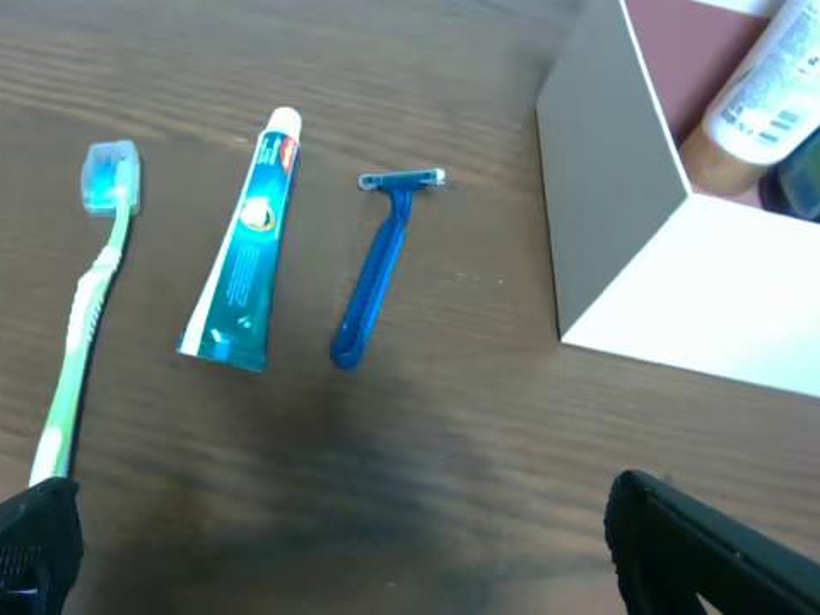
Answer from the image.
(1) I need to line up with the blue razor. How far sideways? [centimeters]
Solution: right 3.5
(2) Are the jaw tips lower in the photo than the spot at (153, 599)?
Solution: no
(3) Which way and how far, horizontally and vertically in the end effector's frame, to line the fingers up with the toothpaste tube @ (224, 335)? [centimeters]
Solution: left 4.2 / down 3.4
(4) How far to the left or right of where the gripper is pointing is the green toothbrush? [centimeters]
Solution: left 10.2
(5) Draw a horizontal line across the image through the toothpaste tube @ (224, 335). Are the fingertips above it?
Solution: no
